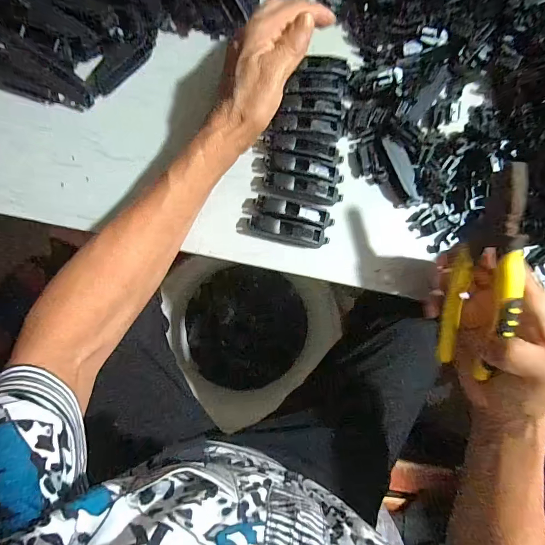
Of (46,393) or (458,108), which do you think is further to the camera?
(458,108)

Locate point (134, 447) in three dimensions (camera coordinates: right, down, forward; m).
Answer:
(-0.158, 0.200, 0.403)

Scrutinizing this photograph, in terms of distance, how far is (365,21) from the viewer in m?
0.339

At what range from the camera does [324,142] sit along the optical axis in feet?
1.089

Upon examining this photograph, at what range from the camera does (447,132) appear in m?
0.347

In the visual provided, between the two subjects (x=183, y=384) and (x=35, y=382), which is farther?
(x=183, y=384)

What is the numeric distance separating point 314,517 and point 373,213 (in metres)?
0.258

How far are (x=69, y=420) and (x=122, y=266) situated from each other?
10.7 cm

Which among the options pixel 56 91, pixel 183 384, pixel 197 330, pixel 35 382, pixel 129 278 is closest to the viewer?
pixel 35 382

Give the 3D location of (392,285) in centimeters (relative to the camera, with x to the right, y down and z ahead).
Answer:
(11.5, 1.2, 33.8)

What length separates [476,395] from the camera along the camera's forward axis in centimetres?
28.3

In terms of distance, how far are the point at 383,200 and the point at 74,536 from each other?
1.096ft

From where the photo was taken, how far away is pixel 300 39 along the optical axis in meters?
0.266

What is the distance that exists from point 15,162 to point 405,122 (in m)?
0.362

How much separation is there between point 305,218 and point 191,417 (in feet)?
1.019

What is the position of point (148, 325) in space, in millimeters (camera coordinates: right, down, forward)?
(-156, 67, 444)

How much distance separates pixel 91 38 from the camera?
30.9cm

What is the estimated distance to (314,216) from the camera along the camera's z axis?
323 mm

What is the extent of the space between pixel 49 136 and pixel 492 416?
451 millimetres

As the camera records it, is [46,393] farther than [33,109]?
No

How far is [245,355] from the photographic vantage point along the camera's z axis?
0.821m

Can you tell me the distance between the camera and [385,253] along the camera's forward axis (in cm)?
34.2

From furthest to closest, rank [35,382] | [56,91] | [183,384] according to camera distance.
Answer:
[183,384] > [56,91] > [35,382]
